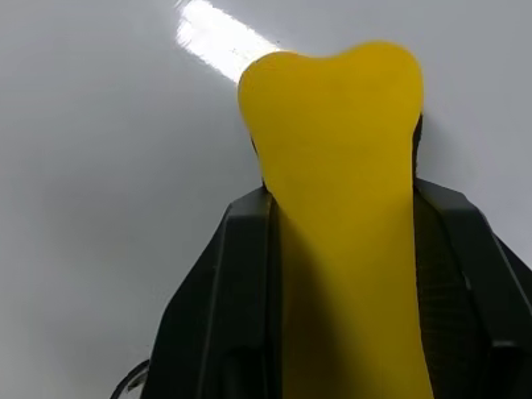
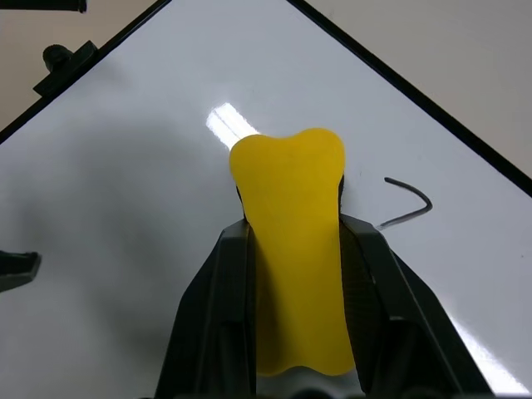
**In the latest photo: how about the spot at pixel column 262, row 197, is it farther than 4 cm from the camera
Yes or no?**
Yes.

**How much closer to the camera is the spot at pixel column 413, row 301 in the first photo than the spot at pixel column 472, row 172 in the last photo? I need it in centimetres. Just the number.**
2.3

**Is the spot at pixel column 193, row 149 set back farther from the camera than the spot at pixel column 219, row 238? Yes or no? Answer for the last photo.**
Yes.

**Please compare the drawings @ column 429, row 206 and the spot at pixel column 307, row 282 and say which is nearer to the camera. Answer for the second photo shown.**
spot at pixel column 307, row 282

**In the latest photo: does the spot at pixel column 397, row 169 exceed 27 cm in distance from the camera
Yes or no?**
No.

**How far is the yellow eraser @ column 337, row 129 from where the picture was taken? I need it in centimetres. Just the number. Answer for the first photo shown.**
9.4

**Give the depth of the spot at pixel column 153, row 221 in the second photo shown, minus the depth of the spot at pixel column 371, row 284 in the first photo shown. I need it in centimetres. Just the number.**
3.2

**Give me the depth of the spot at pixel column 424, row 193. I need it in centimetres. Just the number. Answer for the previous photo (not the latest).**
8.8

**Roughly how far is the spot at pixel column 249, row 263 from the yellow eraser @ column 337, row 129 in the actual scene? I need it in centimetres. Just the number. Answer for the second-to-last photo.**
3.5

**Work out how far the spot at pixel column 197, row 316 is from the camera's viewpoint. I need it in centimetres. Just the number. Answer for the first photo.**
6.7

